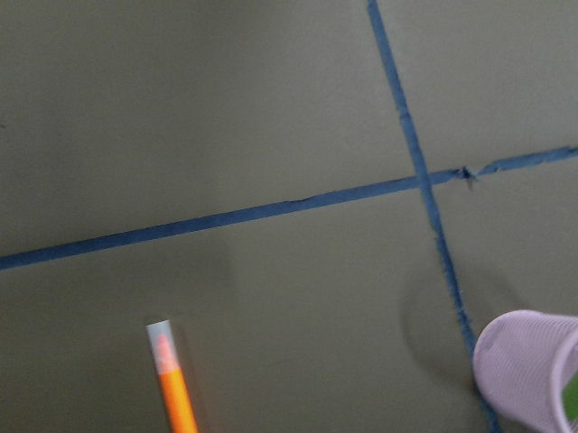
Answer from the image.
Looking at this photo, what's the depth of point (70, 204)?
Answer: About 12.9 inches.
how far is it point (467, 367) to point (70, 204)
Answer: About 12.8 inches.
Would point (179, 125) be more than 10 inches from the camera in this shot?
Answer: Yes.
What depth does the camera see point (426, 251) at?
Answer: About 12.8 inches.
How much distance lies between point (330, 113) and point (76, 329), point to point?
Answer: About 10.1 inches.
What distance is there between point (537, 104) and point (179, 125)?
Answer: About 11.7 inches.
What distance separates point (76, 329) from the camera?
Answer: About 12.2 inches.
